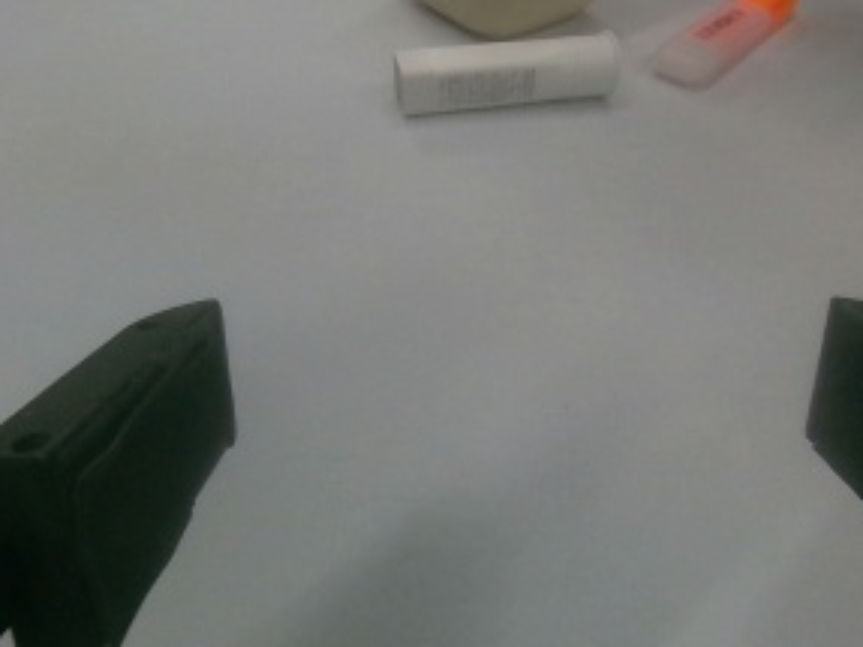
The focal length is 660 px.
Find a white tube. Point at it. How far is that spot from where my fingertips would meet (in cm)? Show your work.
Where the fingertips would meet: pixel (513, 329), depth ≈ 11.4 cm
White tube: pixel (533, 70), depth ≈ 25.2 cm
Ahead = object depth - fingertip depth = 25.2 - 11.4 = 13.8 cm
Right of the fingertips ≈ 1.9 cm
Down from the fingertips ≈ -9.1 cm
Distance = √(ahead² + right² + down²) = √(13.8² + 1.9² + (-9.1)²) = 16.6 cm
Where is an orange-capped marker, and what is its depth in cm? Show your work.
Pixel: (708, 49)
Edge pixels: (715, 13), (743, 56)
Span in the image = √((743 - 715)² + (56 - 13)²) = 51 px
Physical span ≈ 2.4 cm
Depth = focal length × physical span / span in the image = 660 × 2.4 / 51 = 31.1 cm
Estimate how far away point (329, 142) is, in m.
0.240
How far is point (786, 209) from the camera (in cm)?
23.0
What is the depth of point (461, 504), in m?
0.149
